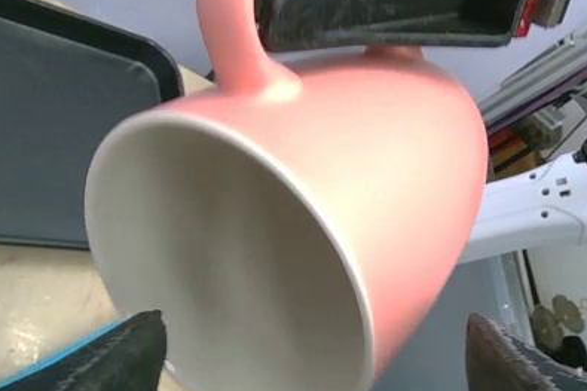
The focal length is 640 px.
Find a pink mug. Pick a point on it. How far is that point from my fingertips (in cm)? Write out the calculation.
Where the fingertips would meet: pixel (314, 326), depth ~ 14.8 cm
Pink mug: pixel (336, 241), depth ~ 11.5 cm
Ahead = object depth - fingertip depth = 11.5 - 14.8 = -3.3 cm
Right of the fingertips ~ 0.6 cm
Down from the fingertips ~ -2.1 cm
Distance = sqrt(ahead**2 + right**2 + down**2) = sqrt((-3.3)**2 + 0.6**2 + (-2.1)**2) = 4.0 cm
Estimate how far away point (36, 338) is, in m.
0.466
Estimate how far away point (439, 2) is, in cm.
16.1
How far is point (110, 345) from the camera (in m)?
0.116
